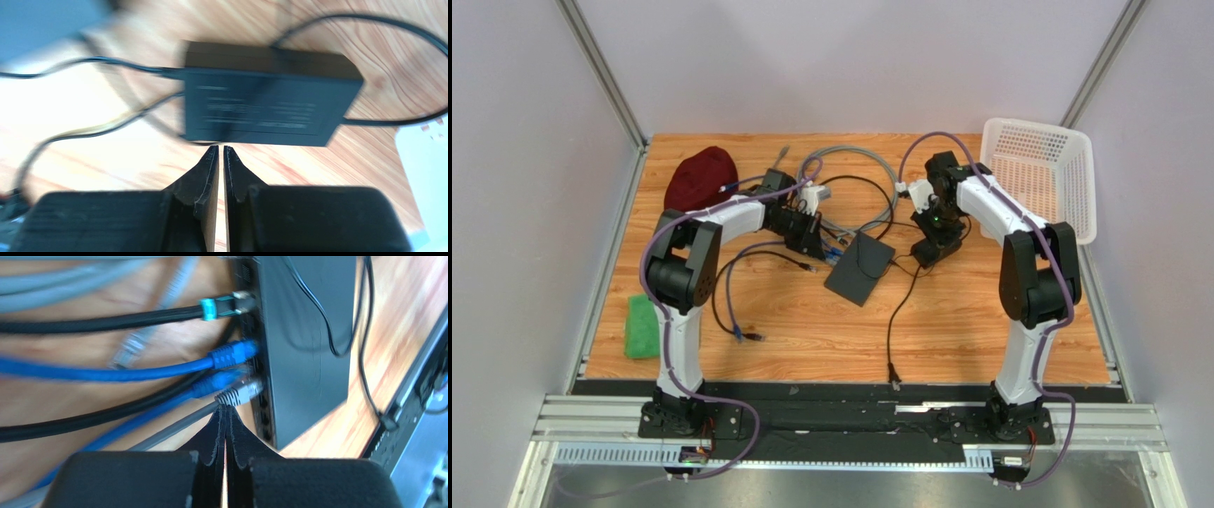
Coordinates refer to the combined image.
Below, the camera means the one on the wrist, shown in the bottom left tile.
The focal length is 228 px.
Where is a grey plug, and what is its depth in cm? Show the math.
Position in the image: (239, 393)
Edges: (236, 385), (244, 404)
Size in pixels = √((244 − 236)² + (404 − 385)²) = 21 px
Actual size ≈ 1.4 cm
Depth = focal length × actual size / size in pixels = 228 × 1.4 / 21 = 15.2 cm
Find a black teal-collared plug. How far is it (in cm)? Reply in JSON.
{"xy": [226, 306], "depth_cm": 13.9}
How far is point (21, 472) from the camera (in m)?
0.110
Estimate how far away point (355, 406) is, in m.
0.295
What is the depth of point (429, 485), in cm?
66.9
